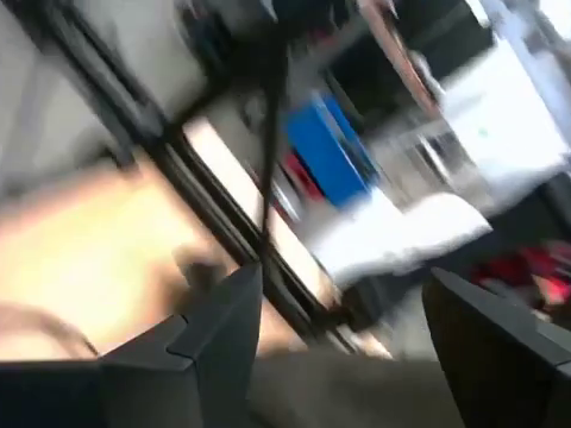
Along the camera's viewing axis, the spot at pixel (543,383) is 6 centimeters out.
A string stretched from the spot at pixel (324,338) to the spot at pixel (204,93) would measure 40 centimeters.
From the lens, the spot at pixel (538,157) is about 432 centimeters away.
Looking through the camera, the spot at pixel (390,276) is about 50 centimeters away.
